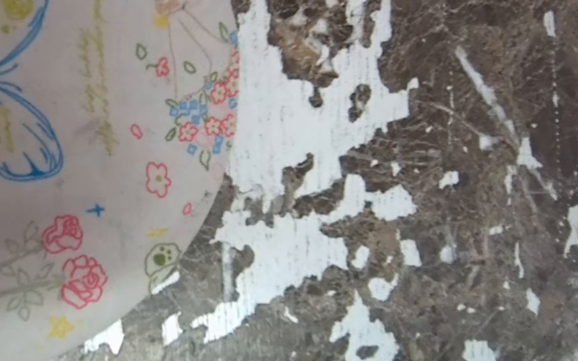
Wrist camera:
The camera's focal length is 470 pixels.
> Give me the range from the camera to pixel (145, 9). I need it in cm. Roughly is fine. Tell me briefly.
14 centimeters.
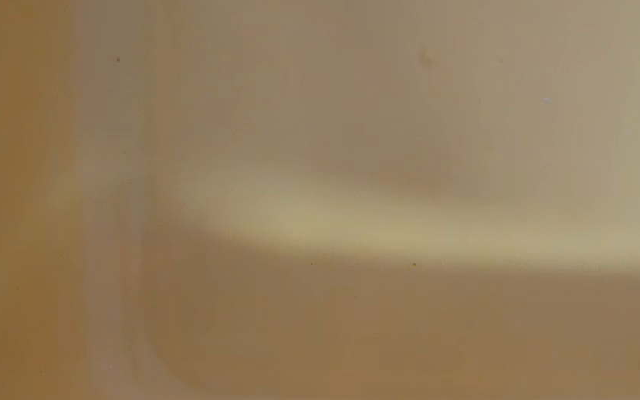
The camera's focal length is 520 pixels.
> Give me the range from the camera to pixel (560, 83). I need it in cm. Roughly is fine. Tell me briefly.
14 centimeters.
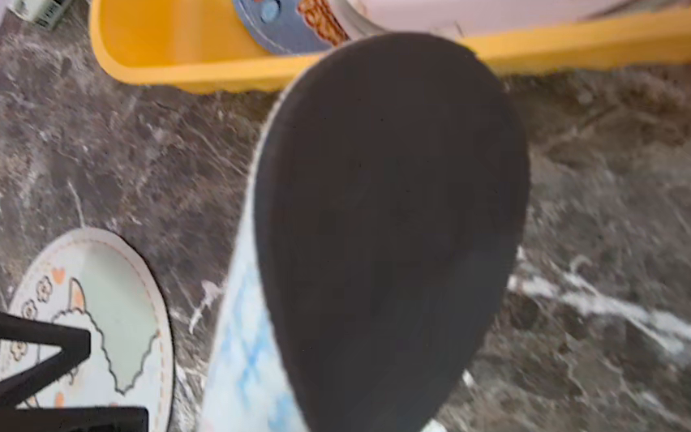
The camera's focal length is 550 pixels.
> Give me the range from the camera to pixel (20, 85). I need it in cm. Roughly is fine. Tell me briefly.
42 centimeters.
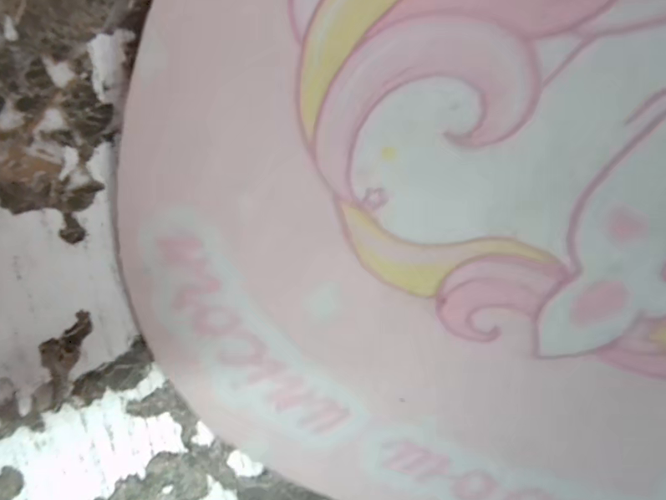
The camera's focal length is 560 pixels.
> Give me the range from the camera to pixel (209, 475). I need it in cm. Roughly is fine. Tell me briefly.
15 centimeters.
